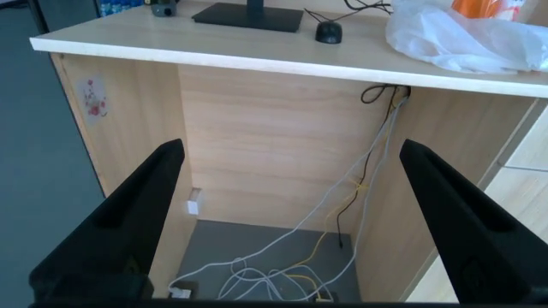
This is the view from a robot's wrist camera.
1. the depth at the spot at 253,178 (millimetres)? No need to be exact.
about 1118 mm
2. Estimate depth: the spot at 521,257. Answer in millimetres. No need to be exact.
about 69 mm
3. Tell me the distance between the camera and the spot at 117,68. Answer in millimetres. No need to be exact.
about 591 mm
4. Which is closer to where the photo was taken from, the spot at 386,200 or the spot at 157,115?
the spot at 157,115
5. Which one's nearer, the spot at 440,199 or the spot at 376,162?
the spot at 440,199
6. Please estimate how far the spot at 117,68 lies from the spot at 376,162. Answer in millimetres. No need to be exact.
about 843 mm
